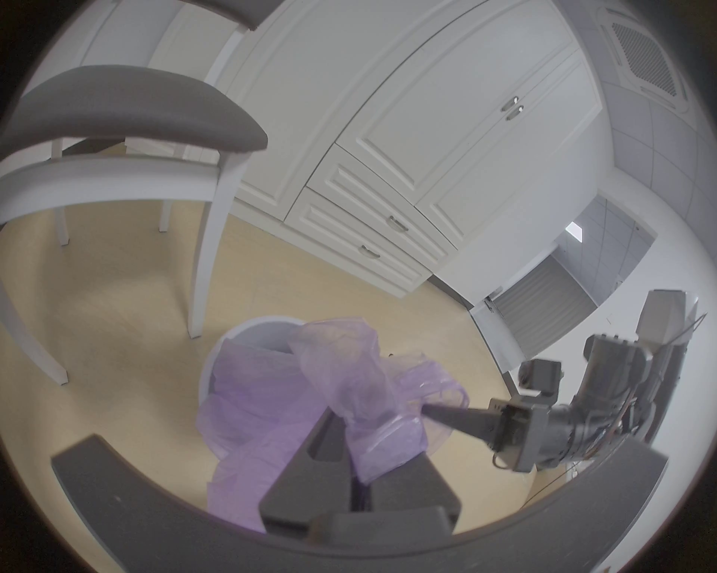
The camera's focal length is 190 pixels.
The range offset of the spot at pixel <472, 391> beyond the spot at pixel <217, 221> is 85.1 centimetres.
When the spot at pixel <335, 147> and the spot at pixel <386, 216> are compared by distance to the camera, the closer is the spot at pixel <335, 147>.
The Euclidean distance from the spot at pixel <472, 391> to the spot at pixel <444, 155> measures 133.2 centimetres.
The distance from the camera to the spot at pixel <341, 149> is 56.6 centimetres.
